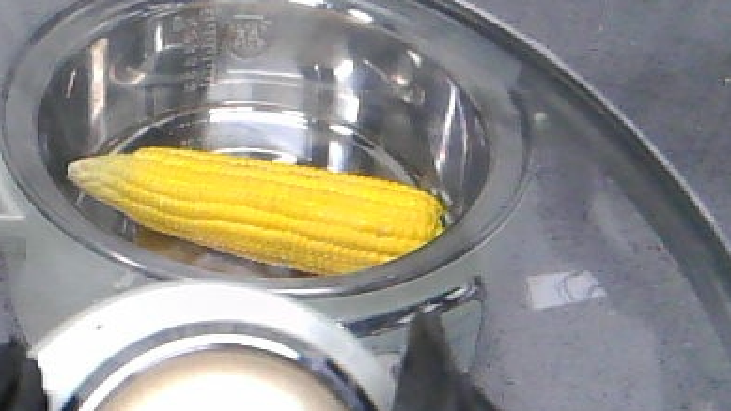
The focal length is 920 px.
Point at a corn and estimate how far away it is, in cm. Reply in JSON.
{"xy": [294, 216], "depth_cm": 42.3}
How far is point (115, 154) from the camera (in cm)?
45.6
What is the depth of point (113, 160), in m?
0.452
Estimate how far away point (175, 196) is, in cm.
43.6
